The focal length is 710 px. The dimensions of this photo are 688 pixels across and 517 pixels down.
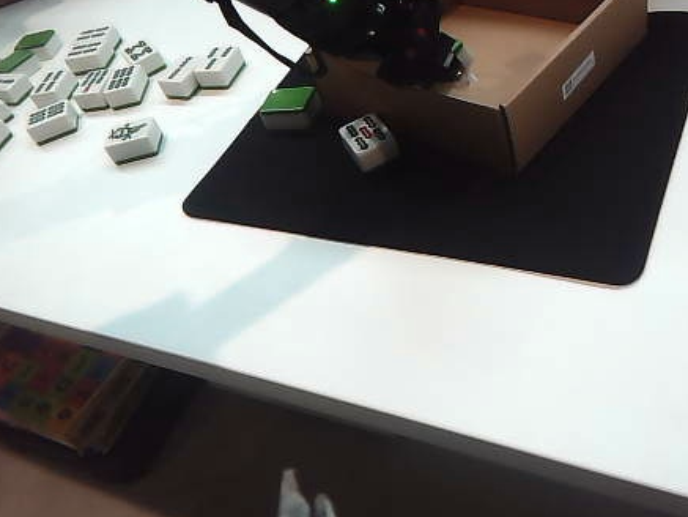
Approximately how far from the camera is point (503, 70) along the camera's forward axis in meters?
0.585

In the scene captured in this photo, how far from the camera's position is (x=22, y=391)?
1375 mm

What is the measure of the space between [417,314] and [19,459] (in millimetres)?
1357

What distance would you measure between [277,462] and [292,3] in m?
1.067

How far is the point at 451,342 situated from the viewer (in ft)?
1.397

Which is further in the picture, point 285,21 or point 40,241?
point 40,241

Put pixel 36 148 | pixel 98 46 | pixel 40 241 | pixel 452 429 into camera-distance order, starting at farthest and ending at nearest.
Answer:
pixel 98 46 > pixel 36 148 > pixel 40 241 > pixel 452 429

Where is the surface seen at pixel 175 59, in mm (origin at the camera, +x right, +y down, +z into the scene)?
(-184, -218, 787)

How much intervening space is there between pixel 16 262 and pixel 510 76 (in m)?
0.438

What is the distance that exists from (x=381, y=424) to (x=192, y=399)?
115.8 centimetres

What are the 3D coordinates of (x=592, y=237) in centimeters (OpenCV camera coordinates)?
(15.7, -1.3, 44.5)

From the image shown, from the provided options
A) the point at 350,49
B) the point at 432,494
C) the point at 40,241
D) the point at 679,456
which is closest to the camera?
the point at 679,456

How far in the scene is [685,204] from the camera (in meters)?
0.441

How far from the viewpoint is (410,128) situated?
1.787 ft

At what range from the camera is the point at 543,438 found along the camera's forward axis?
36.9 centimetres

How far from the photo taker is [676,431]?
1.152 feet

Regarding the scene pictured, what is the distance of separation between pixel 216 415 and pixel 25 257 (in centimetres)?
89.9

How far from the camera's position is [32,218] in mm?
654

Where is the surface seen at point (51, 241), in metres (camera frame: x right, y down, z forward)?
(-0.247, -0.014, 0.620)

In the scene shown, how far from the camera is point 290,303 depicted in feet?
1.600

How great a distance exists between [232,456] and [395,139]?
3.190ft

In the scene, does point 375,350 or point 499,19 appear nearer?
point 375,350

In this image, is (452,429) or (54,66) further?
(54,66)
